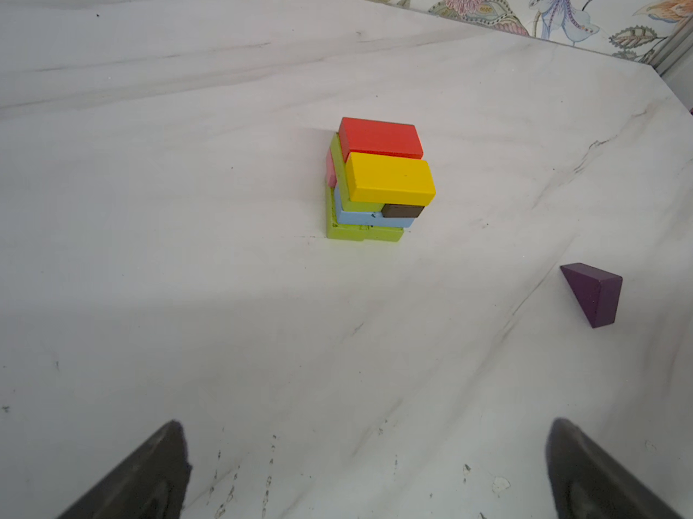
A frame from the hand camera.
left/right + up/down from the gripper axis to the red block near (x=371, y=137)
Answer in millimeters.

right 6, up 25

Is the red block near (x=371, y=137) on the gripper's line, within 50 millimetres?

Yes.

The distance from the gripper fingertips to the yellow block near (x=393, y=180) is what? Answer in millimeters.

184

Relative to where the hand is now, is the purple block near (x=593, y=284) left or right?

right

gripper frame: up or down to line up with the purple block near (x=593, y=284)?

down

